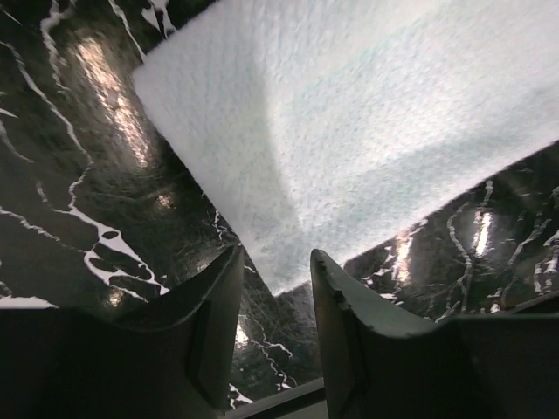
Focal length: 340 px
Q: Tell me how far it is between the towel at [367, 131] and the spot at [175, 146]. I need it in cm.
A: 8.1 centimetres
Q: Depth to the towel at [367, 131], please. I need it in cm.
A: 14.6 centimetres
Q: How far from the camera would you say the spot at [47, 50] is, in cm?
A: 11.6 centimetres
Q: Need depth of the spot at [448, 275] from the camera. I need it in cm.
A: 25.0 centimetres
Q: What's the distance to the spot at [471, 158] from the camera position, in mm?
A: 161 millimetres
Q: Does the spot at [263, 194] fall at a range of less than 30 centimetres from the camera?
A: Yes
